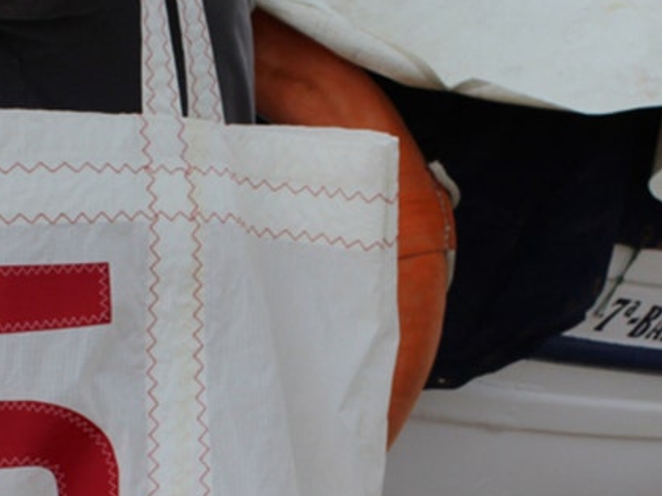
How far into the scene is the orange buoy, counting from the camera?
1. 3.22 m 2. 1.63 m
1
